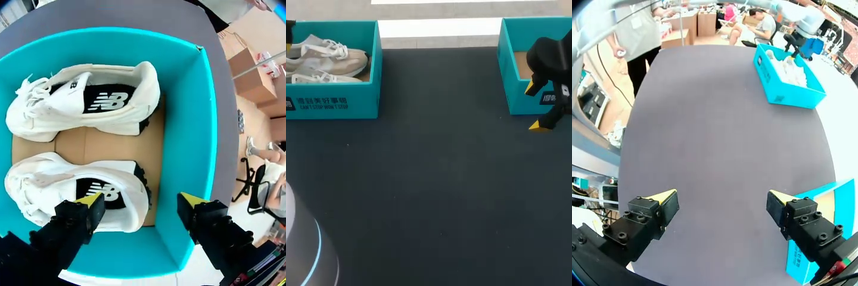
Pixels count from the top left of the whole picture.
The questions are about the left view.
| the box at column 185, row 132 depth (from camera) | 15.6 cm |
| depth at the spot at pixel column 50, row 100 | 11.7 cm |
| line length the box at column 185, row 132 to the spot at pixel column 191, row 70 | 8.3 cm |
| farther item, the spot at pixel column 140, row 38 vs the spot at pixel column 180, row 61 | the spot at pixel column 180, row 61 |
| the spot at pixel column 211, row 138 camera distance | 10.6 cm |
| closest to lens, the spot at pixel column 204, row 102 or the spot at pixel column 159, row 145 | the spot at pixel column 204, row 102 |
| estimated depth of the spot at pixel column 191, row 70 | 13.5 cm |
